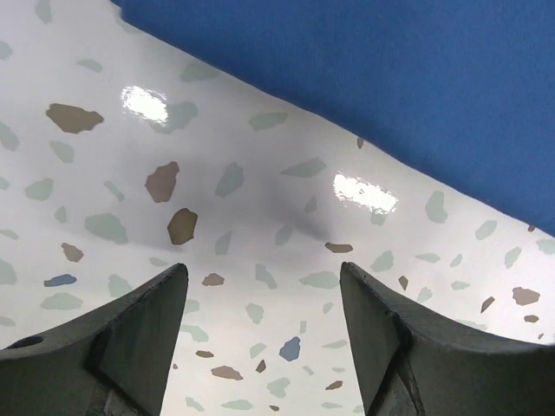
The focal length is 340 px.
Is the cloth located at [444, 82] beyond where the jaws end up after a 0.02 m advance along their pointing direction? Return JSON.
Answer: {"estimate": true}
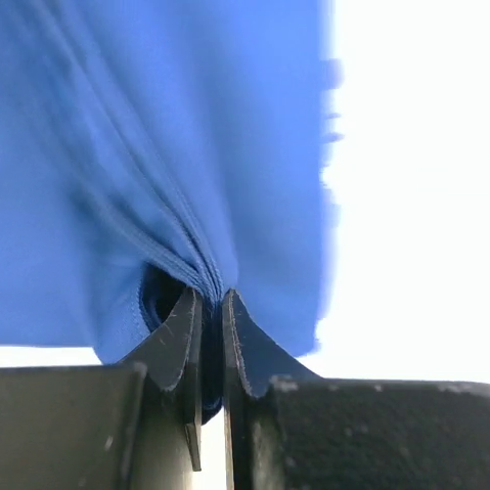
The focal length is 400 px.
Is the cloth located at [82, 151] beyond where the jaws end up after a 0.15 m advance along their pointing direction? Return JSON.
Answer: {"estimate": false}
